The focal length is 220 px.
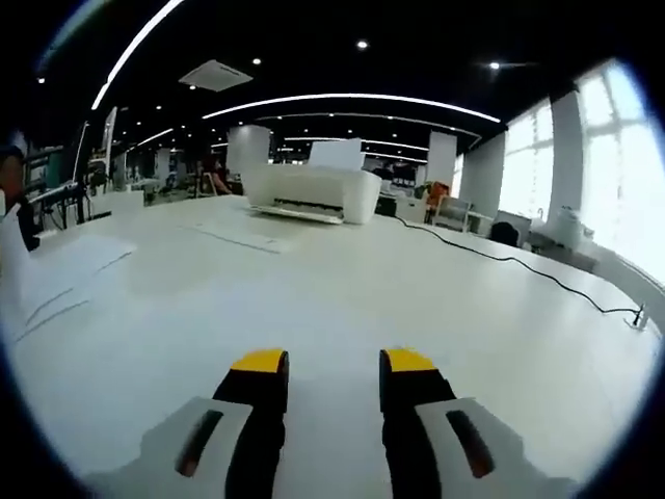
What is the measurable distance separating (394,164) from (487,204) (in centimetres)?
255.0

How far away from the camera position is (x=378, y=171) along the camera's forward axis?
17.113ft

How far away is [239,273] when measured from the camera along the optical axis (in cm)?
24.0

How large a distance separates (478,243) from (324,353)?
2.145 feet

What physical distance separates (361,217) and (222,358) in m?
0.53

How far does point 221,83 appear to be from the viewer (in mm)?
2426

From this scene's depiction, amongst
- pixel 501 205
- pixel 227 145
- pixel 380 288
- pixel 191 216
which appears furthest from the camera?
pixel 227 145

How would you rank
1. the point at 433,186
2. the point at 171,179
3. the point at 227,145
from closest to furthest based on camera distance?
the point at 433,186 < the point at 171,179 < the point at 227,145

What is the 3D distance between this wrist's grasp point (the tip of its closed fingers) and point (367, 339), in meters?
0.04

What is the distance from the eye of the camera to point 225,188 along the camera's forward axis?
8.696 feet

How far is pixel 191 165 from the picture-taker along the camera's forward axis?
13.174 feet

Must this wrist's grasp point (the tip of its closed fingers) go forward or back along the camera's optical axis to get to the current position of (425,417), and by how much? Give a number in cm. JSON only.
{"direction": "back", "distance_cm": 7.7}

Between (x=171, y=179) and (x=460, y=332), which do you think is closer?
(x=460, y=332)

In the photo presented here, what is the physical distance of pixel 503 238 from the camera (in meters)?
1.54

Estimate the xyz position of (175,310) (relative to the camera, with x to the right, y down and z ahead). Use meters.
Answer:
(-0.140, 0.051, 0.152)

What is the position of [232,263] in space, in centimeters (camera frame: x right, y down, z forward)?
(-13.2, 1.4, 26.5)

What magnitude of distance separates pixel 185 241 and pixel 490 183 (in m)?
5.17

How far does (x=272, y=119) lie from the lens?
497.1 cm

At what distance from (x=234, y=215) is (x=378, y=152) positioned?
5415 millimetres

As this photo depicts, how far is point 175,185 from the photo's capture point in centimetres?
408.9

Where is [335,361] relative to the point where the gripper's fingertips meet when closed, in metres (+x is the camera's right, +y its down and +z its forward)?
(-0.010, 0.018, 0.007)

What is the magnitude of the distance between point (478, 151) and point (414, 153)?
1.80 meters

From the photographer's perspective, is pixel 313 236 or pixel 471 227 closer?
pixel 313 236

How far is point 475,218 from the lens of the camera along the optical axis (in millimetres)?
2618

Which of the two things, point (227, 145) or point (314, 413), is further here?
point (227, 145)

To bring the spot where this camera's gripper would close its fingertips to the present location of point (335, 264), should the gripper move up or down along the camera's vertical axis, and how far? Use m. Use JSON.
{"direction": "up", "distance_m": 0.039}

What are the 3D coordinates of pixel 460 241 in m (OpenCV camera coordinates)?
(0.381, -0.033, 0.572)
